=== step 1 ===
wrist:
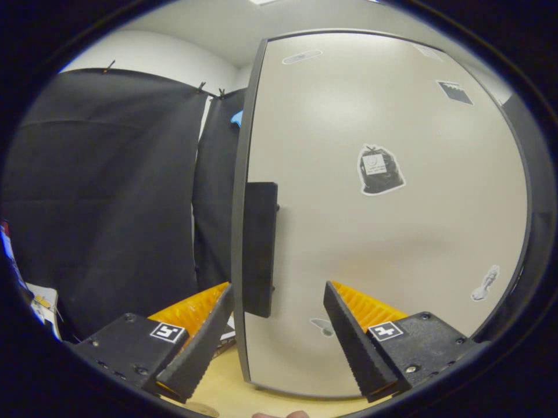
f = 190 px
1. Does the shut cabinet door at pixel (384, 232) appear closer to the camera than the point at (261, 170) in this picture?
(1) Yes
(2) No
(1) Yes
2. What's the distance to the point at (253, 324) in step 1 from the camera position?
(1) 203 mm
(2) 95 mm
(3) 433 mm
(1) 203 mm
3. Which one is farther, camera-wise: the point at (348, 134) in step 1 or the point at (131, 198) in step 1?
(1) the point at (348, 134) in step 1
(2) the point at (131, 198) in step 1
(2) the point at (131, 198) in step 1
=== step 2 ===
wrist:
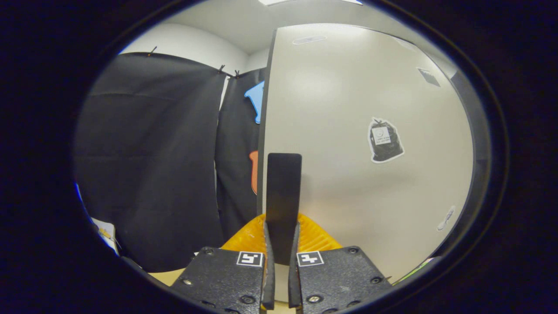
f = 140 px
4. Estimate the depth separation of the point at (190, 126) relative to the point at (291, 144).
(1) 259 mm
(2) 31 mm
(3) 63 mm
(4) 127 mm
(1) 259 mm
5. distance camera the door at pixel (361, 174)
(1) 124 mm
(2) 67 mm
(1) 124 mm
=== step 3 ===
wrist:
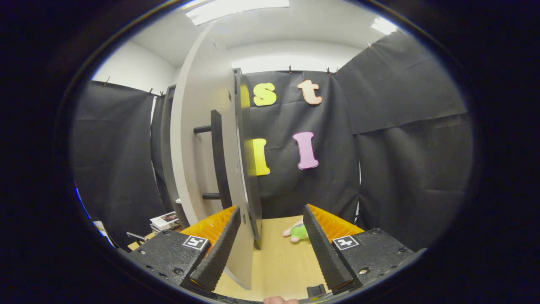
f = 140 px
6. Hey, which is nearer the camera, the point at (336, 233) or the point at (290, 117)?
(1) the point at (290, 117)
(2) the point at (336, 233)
(2) the point at (336, 233)
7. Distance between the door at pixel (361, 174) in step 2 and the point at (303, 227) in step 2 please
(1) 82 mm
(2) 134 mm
(1) 82 mm
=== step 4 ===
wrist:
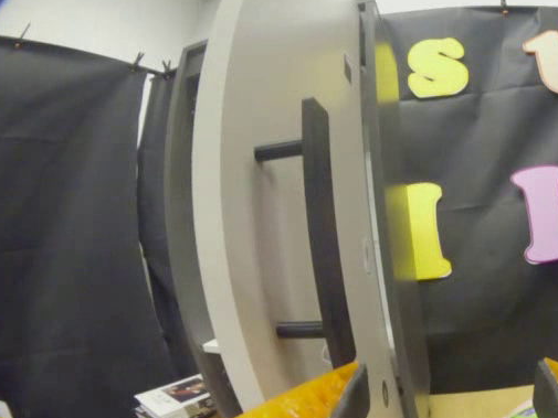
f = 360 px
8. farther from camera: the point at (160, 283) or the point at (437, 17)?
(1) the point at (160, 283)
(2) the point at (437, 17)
(1) the point at (160, 283)
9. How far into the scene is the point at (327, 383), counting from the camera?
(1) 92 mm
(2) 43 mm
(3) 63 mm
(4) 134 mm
(4) 134 mm
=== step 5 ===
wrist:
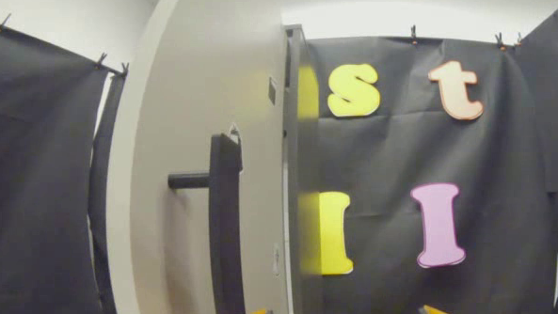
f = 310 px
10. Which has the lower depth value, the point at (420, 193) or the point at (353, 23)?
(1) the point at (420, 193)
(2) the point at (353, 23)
(1) the point at (420, 193)
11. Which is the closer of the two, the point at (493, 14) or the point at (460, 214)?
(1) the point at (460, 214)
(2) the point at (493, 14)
(1) the point at (460, 214)
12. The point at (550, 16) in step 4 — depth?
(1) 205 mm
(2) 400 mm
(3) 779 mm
(3) 779 mm
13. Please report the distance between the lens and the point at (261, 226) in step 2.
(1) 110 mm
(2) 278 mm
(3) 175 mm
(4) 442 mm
(1) 110 mm
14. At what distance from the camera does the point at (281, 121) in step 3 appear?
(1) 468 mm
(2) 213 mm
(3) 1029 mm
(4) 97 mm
(3) 1029 mm
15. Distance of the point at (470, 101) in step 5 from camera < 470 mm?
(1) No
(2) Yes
(1) No
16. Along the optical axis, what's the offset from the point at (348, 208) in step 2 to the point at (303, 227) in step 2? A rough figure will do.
-25 mm
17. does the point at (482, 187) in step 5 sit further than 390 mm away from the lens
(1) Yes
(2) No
(1) Yes
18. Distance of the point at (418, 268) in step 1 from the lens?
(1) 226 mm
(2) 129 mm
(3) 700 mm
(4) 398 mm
(2) 129 mm
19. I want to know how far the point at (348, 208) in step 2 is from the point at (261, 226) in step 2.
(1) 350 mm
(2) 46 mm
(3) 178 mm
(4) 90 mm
(4) 90 mm
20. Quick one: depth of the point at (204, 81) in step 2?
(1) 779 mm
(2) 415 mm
(2) 415 mm
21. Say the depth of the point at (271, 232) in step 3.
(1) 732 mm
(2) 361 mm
(1) 732 mm
